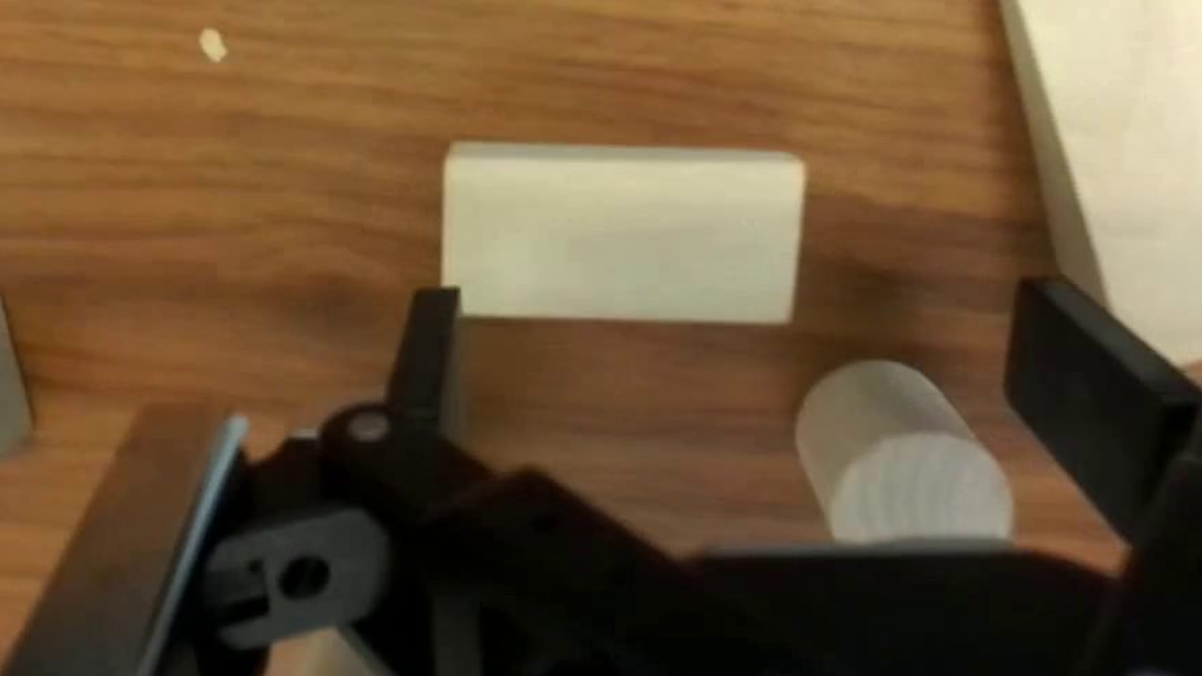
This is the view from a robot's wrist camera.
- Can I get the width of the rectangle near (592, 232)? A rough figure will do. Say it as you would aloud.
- Three centimetres.
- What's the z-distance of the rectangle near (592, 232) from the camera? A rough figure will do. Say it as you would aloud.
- Sixteen centimetres.
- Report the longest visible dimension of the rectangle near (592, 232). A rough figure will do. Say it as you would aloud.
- Six centimetres.
